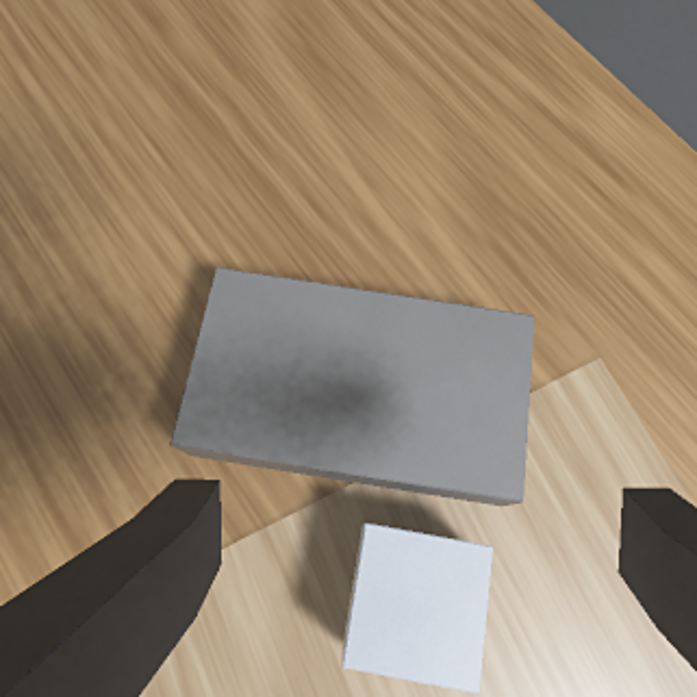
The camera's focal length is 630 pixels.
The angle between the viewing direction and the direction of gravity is 16°.
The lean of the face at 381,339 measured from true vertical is 90°.
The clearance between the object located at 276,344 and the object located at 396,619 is 1.6 centimeters.
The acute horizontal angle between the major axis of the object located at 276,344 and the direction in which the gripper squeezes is 8°.
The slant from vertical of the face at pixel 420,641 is 90°.
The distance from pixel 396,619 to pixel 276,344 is 10.8 centimeters.
